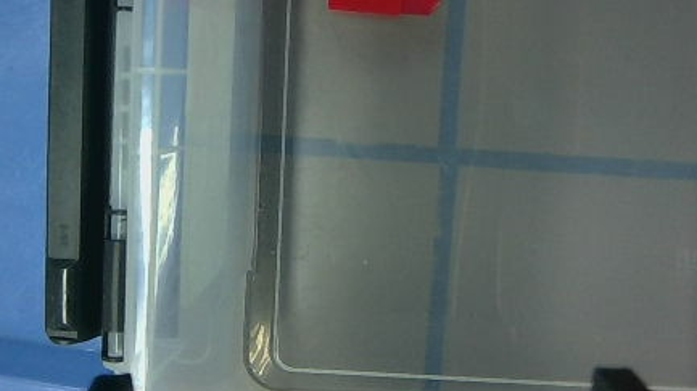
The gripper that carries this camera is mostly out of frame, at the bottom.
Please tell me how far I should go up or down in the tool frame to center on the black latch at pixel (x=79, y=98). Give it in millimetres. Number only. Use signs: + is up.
52
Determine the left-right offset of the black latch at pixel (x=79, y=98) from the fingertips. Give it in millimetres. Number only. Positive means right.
-92
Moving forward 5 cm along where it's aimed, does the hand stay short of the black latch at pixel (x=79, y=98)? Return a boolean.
true
